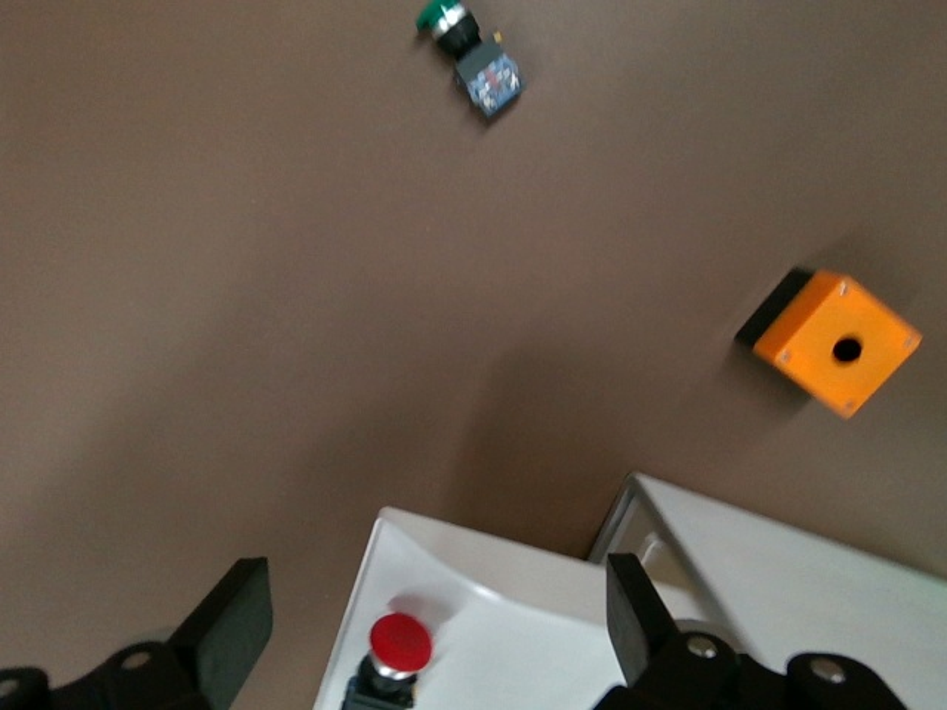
Q1. Moving sideways, through which edge could the orange box located at x=833, y=339 leave the frame after the shorter trip: left or right?
A1. right

Q2. Scanned at equal distance, which of the orange box located at x=833, y=339 or the red button located at x=400, y=639 would fill fewer pixels of a time-of-flight sensor's image?
A2. the red button

